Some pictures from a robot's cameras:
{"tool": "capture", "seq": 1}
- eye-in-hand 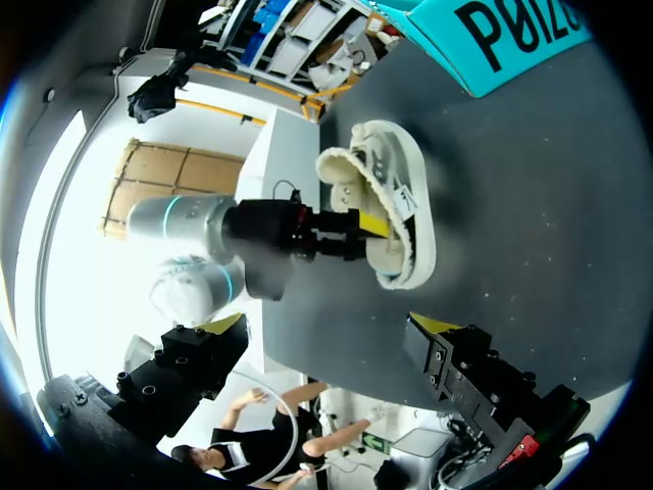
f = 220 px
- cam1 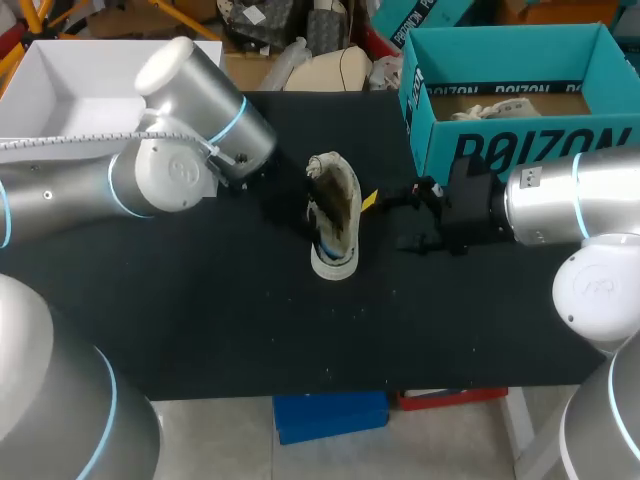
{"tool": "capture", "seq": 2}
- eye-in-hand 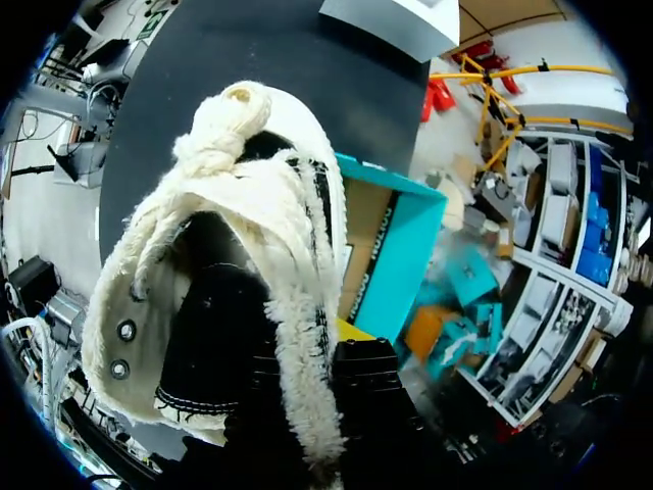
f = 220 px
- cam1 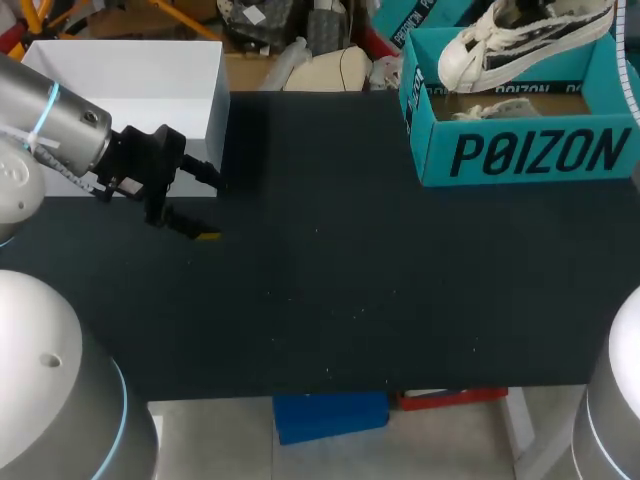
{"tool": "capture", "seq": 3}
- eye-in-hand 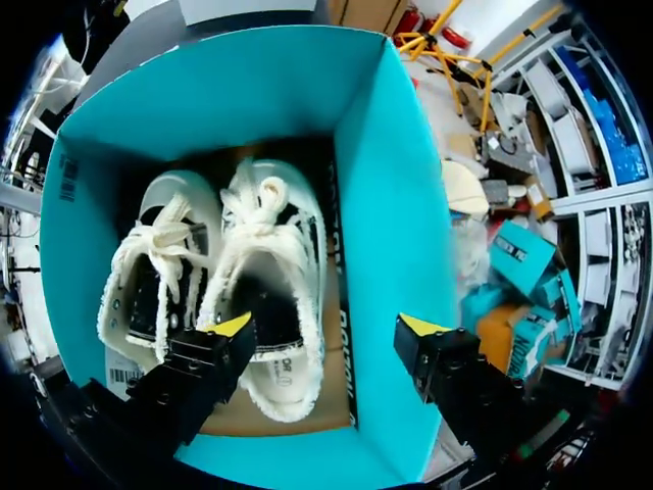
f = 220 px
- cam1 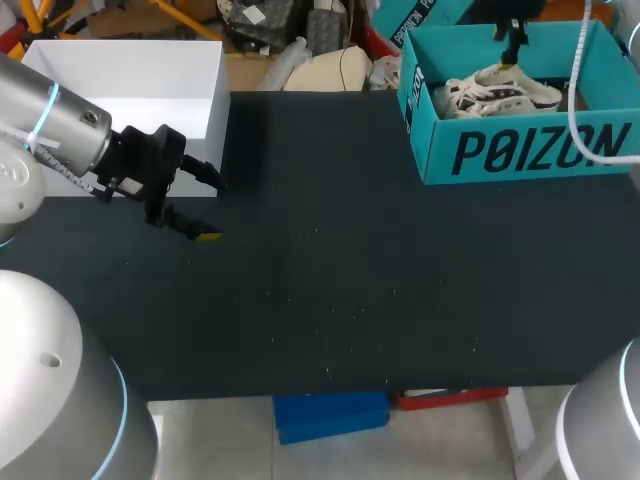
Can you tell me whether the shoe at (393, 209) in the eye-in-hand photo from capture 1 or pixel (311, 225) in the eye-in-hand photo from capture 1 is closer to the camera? The shoe at (393, 209) in the eye-in-hand photo from capture 1 is the nearer one.
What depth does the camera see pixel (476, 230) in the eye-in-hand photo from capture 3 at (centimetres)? 98.5 cm from the camera.
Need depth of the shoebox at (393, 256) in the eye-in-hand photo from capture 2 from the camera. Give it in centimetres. The camera is 41.5 cm from the shoebox at (393, 256) in the eye-in-hand photo from capture 2.
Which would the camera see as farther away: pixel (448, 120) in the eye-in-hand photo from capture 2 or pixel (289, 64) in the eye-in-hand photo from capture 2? Pixel (448, 120) in the eye-in-hand photo from capture 2 sits farther back.
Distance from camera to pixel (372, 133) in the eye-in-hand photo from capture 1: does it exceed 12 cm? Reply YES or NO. YES
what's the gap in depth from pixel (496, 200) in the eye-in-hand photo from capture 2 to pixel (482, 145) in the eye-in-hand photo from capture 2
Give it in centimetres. About 26.2 cm further away.
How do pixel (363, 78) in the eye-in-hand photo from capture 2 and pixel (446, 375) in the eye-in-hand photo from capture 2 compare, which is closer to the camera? Pixel (363, 78) in the eye-in-hand photo from capture 2, by the look of it.
